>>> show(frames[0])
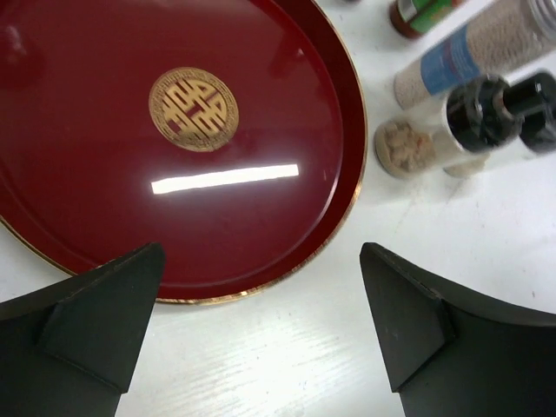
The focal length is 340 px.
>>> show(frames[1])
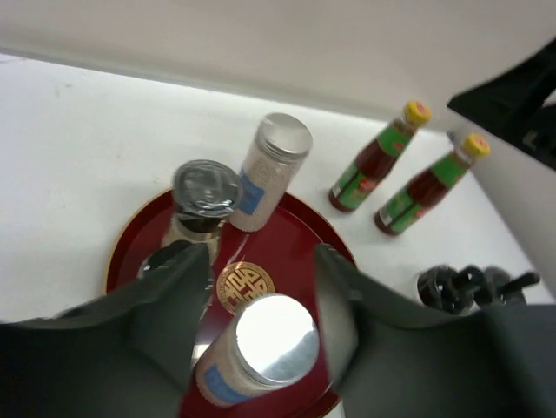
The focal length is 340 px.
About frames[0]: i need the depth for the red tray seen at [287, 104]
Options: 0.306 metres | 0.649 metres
0.306 metres
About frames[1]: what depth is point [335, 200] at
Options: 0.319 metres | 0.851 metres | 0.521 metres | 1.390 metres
0.521 metres
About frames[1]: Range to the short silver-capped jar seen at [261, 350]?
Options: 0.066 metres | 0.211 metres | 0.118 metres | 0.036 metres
0.211 metres
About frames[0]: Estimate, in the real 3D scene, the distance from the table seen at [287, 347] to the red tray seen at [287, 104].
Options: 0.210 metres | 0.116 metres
0.210 metres
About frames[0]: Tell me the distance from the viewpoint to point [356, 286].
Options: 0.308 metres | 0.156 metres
0.308 metres
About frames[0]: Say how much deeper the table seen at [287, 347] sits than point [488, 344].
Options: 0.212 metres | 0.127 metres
0.212 metres
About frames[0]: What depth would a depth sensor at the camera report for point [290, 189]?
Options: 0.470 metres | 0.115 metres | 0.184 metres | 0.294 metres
0.294 metres
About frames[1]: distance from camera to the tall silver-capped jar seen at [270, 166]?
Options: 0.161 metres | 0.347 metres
0.347 metres
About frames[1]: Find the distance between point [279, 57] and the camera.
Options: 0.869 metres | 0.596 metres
0.596 metres
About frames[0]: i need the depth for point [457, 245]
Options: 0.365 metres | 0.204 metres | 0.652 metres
0.365 metres
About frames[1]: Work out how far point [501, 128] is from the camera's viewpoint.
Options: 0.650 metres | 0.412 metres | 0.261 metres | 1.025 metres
0.261 metres
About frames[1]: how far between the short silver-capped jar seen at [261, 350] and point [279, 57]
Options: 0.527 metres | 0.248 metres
0.527 metres
